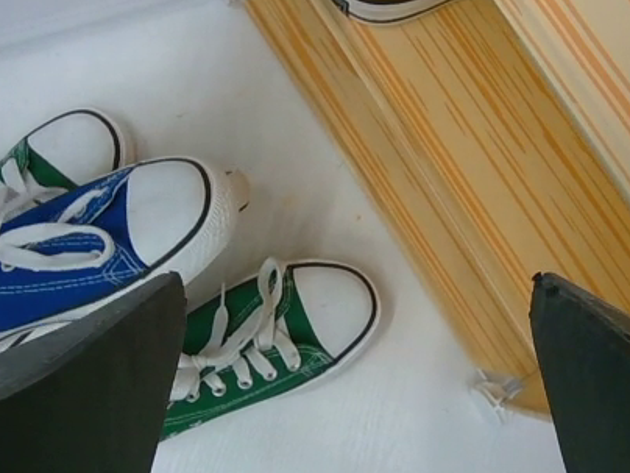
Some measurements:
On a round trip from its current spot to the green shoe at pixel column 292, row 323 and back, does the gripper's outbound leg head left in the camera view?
Yes.
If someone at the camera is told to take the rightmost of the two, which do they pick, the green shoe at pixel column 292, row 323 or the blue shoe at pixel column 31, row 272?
The green shoe.
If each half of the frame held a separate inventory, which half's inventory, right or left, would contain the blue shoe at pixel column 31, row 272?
Left.
